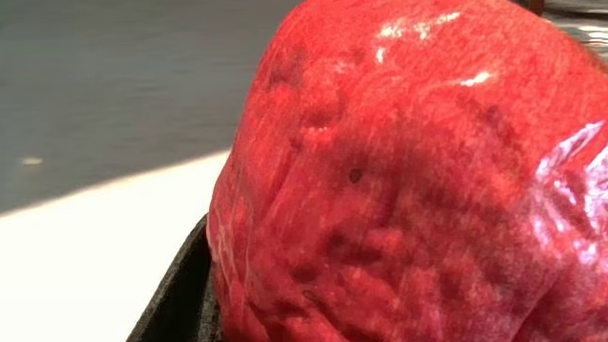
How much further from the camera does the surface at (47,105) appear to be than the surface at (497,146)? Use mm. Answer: About 199 millimeters
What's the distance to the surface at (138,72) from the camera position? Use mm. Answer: About 266 millimeters
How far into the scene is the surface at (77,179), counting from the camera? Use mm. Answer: About 236 millimeters
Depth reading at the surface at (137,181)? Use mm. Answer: About 229 millimeters
